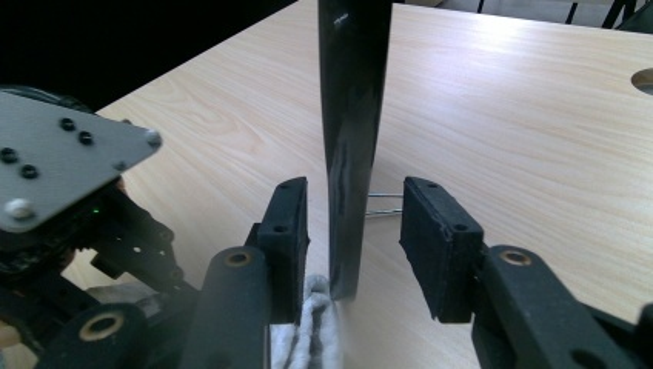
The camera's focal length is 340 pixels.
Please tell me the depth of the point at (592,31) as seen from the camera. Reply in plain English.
Approximately 36.7 cm.
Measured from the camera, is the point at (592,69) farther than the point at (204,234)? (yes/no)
yes
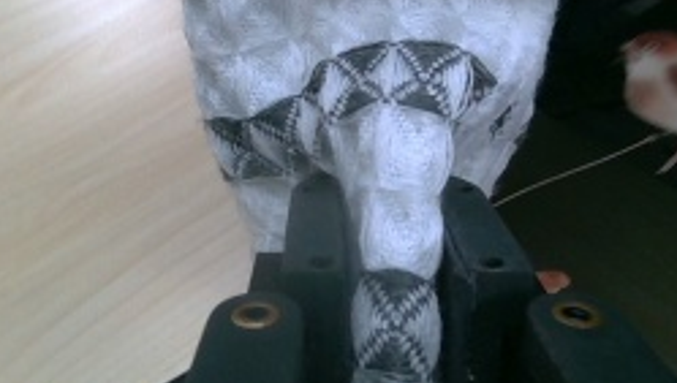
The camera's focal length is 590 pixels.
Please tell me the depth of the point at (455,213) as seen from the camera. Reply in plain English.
Approximately 8.8 cm.
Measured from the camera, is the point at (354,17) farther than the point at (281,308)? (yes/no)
yes
